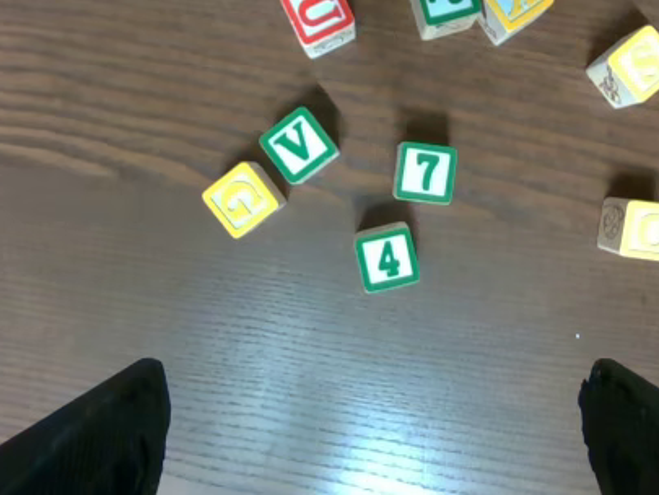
Left of the end effector or right of it, where's the green cube at (427, 162)? Format: JSON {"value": "right"}
I need the approach-axis distance from the fingertips to the green cube at (427, 162). Report lengths in mm. Format: JSON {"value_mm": 186}
If the hand keeps moving straight where it points, how far until the fingertips are level with the yellow cube at (243, 199) (mm)? Format: JSON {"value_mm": 178}
how much do we shift the wrist sideways to center the fingers on the yellow cube at (243, 199)
Report lengths in mm. Format: JSON Count right as positive. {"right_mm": -67}
